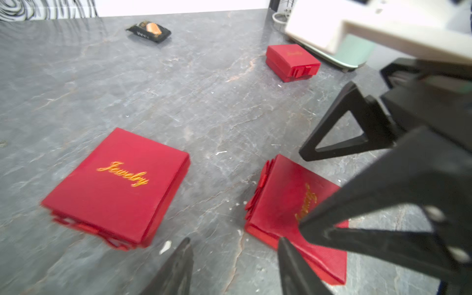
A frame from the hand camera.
To grasp the red jewelry box @ (x=112, y=200), the jaws have to slide left.
In the gripper's forward direction, the gap from the tips to the red jewelry box @ (x=112, y=200) measures 4 cm.
